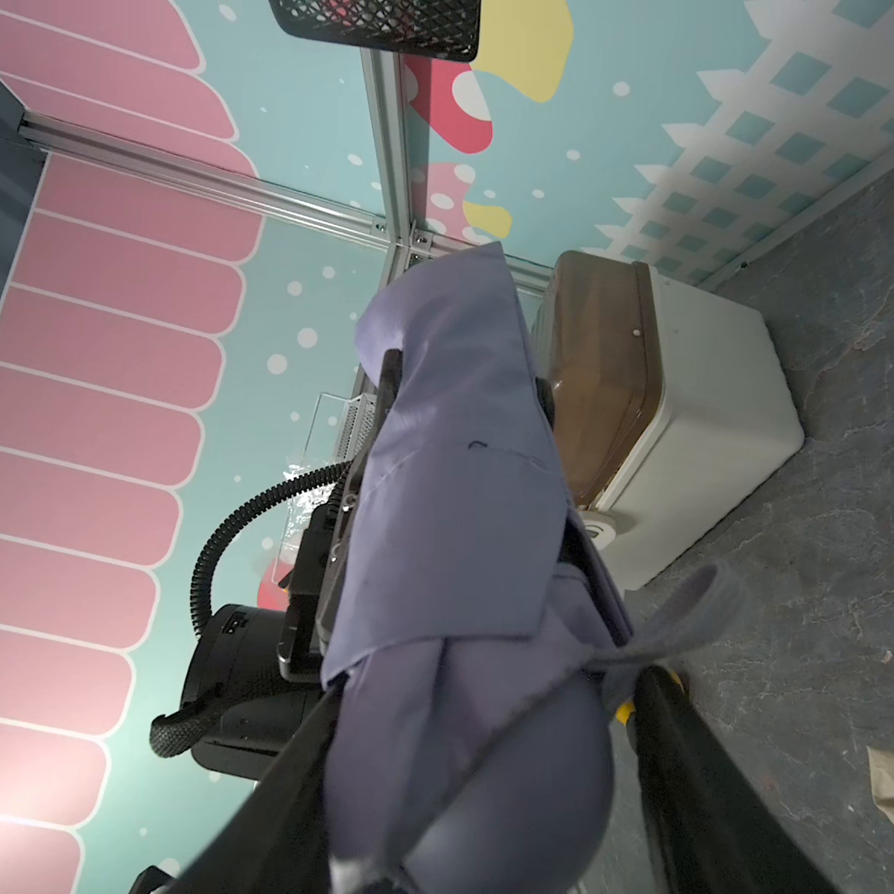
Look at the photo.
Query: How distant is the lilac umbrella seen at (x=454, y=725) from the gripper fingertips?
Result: 22mm
